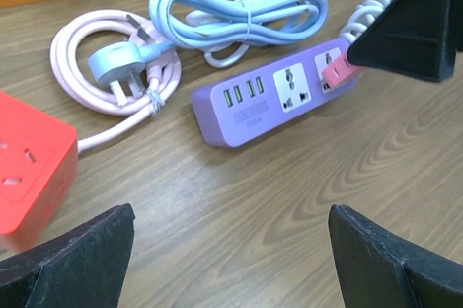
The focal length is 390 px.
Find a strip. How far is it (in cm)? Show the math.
Position in the image: (269, 99)
Opposite edges: (267, 64), (288, 120)
Apparent size = √((288 - 267)² + (120 - 64)²) = 60 px
Actual size ≈ 4.8 cm
Distance from the camera = focal length · actual size / apparent size = 390 · 4.8 / 60 = 31.2 cm
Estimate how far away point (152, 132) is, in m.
0.301
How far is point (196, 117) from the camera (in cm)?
32.0
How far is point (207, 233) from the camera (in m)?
0.293
